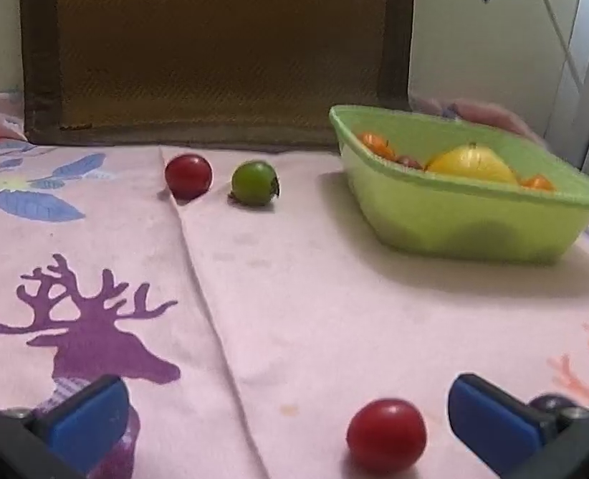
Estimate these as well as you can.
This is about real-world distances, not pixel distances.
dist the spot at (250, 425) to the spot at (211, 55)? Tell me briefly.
About 0.394 metres apart.
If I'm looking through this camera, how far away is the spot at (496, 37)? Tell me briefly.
The spot at (496, 37) sits about 0.586 metres away.
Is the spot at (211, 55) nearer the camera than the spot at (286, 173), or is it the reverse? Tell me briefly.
The spot at (286, 173) is closer to the camera.
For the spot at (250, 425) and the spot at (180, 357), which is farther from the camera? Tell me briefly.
It's the spot at (180, 357).
